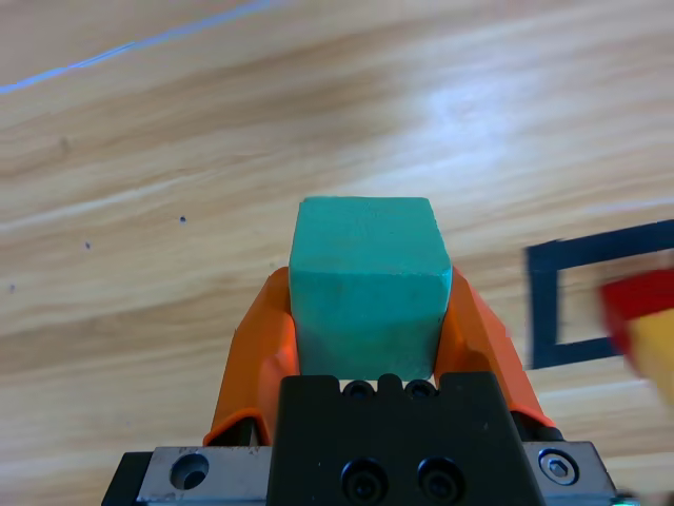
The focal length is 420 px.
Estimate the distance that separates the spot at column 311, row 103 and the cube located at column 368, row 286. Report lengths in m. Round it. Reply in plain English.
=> About 0.13 m, straight-line.
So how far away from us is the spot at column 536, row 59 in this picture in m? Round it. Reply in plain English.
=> The spot at column 536, row 59 sits about 0.18 m away.
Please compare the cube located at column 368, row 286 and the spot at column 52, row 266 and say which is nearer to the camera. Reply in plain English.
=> The cube located at column 368, row 286, I think.
